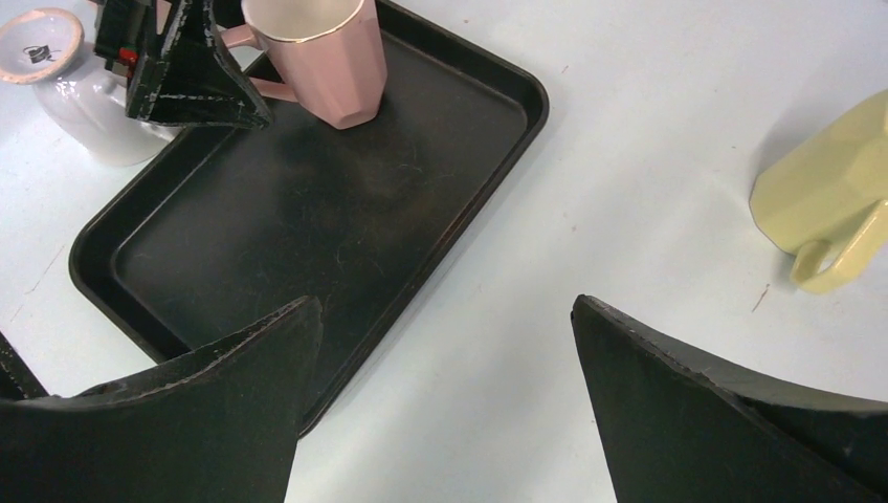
Imagine wiping the image blank with a sideways stroke beginning at the left border. Does the mug at (818,201) vanish ahead of the centre point? No.
On which side should I place a label so it sits over the mug at (818,201), right or left? Right.
